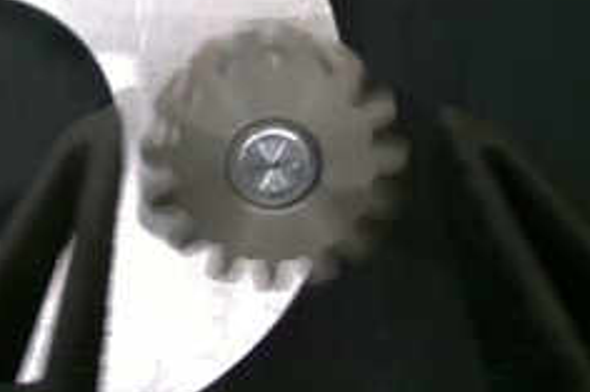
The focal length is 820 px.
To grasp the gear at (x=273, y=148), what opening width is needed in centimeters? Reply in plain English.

Maybe 3.7 centimeters.

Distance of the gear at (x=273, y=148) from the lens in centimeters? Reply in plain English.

Looks like 12.2 centimeters.

